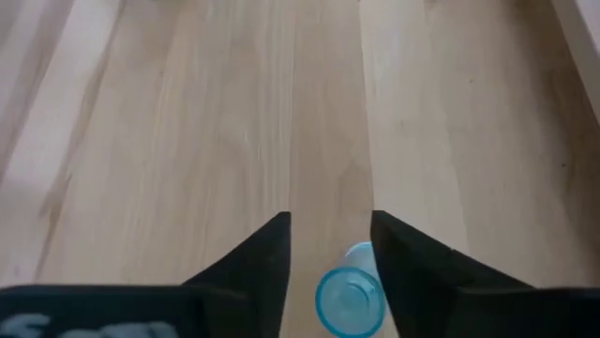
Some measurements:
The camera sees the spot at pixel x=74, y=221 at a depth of 18.0 centimeters.
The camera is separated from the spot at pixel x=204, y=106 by 20.2 centimeters.
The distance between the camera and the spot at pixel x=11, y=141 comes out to 20.5 centimeters.
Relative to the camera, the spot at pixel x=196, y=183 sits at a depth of 18.2 centimeters.
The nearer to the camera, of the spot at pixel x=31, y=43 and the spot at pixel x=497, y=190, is the spot at pixel x=497, y=190.
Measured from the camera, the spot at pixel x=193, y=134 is 19.5 centimeters away.
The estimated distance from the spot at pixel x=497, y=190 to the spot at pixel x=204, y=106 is 18.4 centimeters.
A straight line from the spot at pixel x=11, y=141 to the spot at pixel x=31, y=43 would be 8.9 centimeters long.
